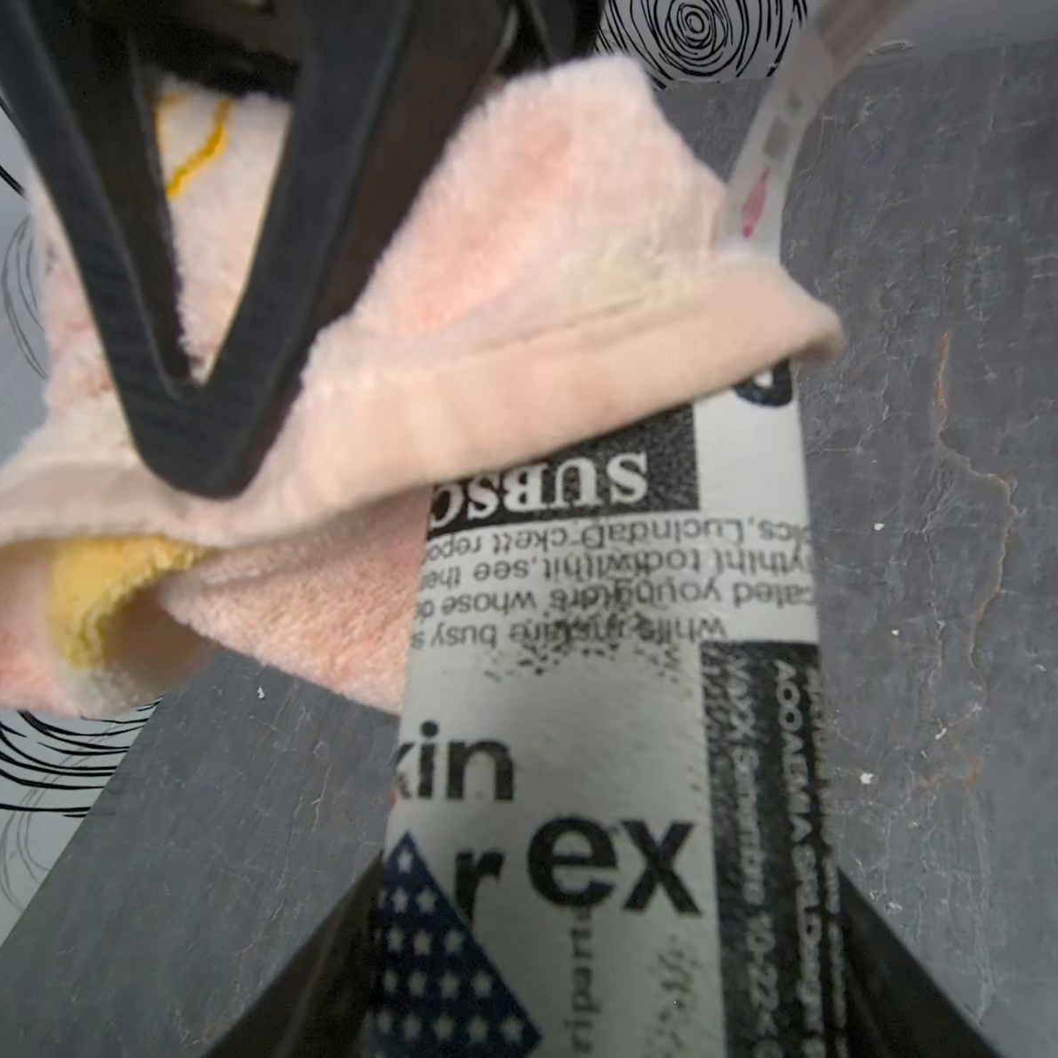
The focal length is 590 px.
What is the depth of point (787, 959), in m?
0.07
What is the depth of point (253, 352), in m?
0.08
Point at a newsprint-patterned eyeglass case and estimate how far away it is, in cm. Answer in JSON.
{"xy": [614, 733], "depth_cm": 7.5}
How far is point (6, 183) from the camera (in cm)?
45.2
